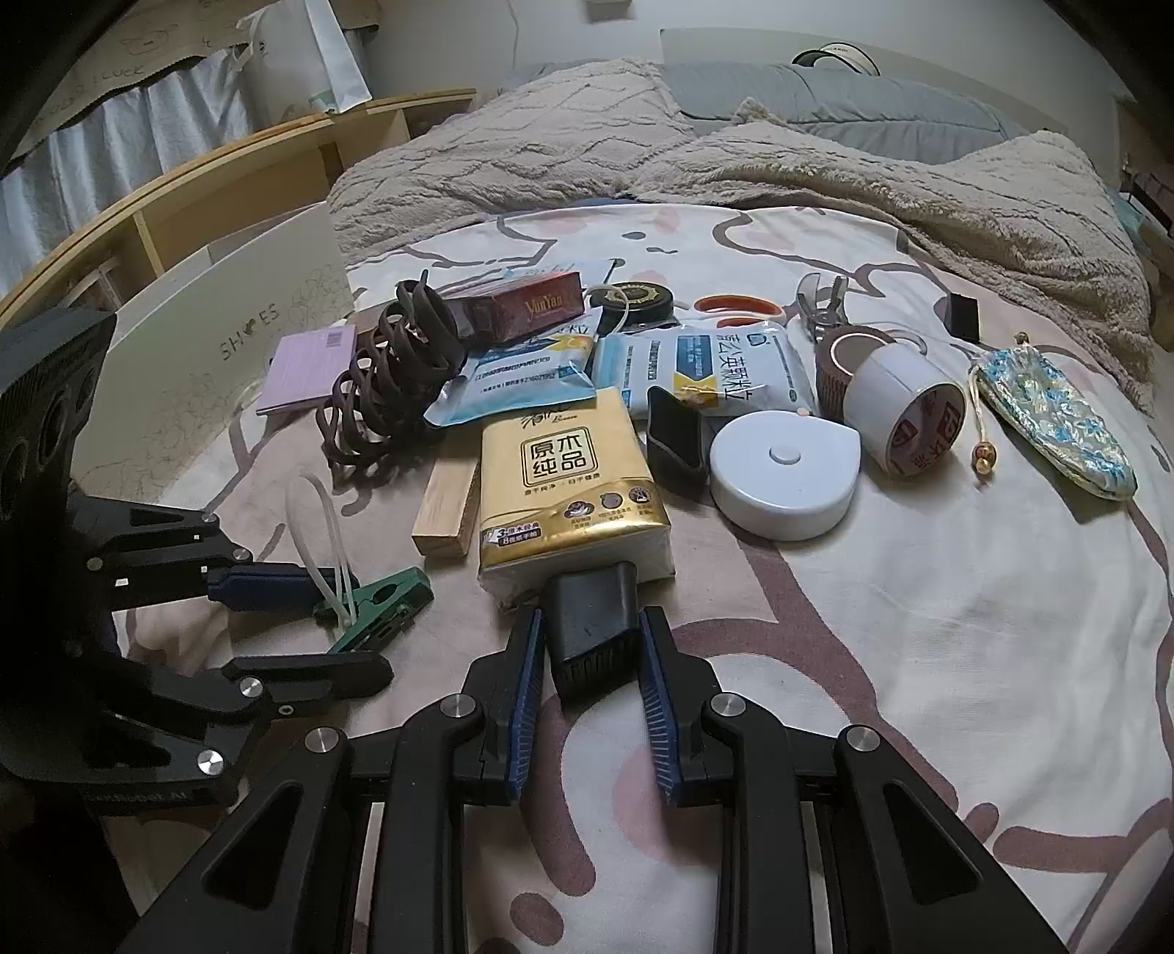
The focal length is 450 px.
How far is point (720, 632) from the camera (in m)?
0.12
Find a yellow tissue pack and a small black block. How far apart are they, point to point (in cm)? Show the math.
Yellow tissue pack: at (566, 485), depth ~ 12.7 cm
Small black block: at (591, 624), depth ~ 10.5 cm
Offset in the image plane ~ 3.5 cm
Depth offset = 12.7 - 10.5 = 2.2 cm
Total distance = sqrt(offset in the image plane**2 + depth offset**2) = sqrt(3.5**2 + 2.2**2) = 4.1 cm
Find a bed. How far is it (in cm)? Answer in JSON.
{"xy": [918, 588], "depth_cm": 10.9}
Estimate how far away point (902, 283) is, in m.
0.26
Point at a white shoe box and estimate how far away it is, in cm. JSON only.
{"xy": [221, 346], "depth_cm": 23.7}
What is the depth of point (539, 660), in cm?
10.5
